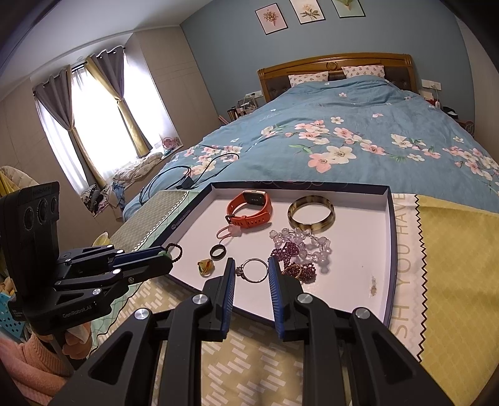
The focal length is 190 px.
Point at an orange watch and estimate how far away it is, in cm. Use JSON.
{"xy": [257, 198], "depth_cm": 28.5}
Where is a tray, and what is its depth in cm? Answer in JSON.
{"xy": [362, 236], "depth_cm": 19.1}
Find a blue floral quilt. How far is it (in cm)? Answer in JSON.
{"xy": [356, 130], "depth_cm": 61.9}
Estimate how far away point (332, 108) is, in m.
0.858
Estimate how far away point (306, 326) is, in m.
0.067
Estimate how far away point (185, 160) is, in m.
0.996
